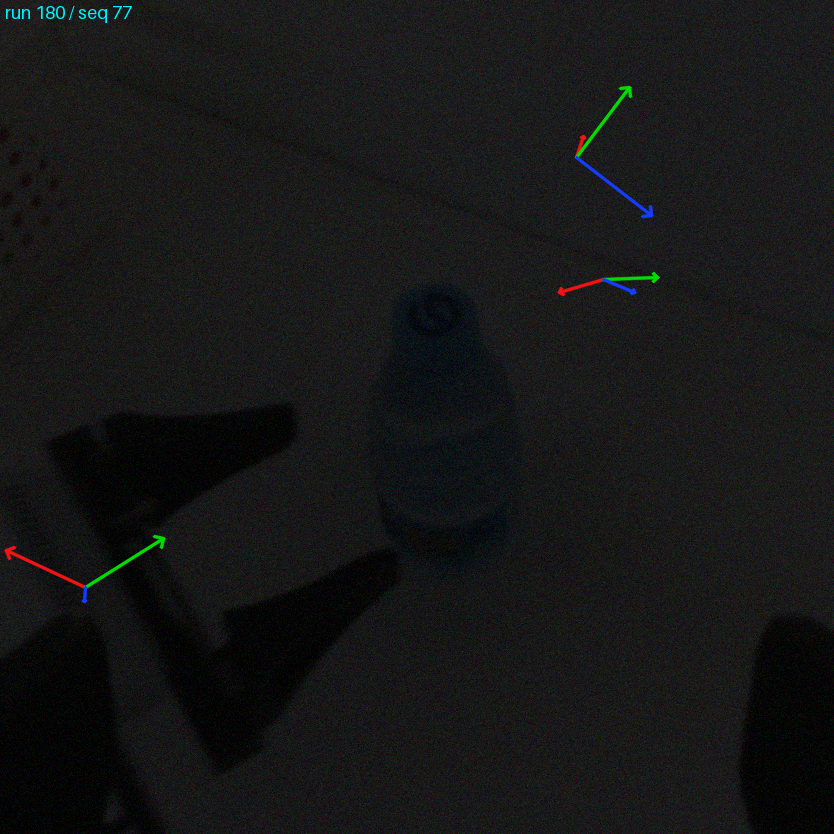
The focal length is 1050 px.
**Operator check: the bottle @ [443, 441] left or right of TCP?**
Right

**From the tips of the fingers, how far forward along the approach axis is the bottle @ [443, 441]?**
~272 millimeters

